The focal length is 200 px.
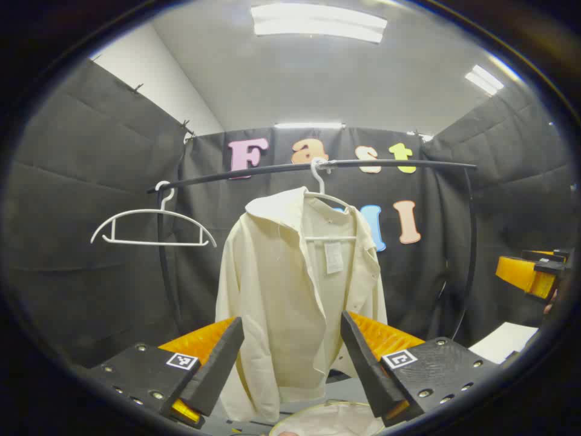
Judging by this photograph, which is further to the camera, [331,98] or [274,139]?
[331,98]

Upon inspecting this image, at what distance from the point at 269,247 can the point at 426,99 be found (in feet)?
9.49

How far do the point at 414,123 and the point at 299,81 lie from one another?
184.3 cm

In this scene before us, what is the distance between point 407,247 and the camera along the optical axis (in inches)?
39.85

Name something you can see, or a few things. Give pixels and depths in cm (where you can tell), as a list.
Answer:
- black curved clothes rail [326, 165]: 42.8 cm
- cream shirt [290, 284]: 30.3 cm
- empty hanger [150, 227]

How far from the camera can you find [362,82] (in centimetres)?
170.8

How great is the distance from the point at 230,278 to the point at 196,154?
1362mm

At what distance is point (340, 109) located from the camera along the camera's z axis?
235.5 centimetres

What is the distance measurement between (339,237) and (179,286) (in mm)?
999

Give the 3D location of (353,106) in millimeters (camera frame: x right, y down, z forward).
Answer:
(901, -1796, 2227)

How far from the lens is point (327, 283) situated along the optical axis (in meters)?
0.41

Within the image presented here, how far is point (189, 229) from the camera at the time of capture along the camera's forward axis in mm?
1047

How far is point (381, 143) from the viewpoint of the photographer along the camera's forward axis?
3.720 feet

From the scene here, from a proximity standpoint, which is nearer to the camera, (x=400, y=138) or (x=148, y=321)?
(x=148, y=321)

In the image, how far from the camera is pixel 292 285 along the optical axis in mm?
302

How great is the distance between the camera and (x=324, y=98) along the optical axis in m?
2.17

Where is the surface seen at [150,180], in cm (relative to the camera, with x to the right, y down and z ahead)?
(-84.4, -26.5, 93.2)

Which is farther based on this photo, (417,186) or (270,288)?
(417,186)
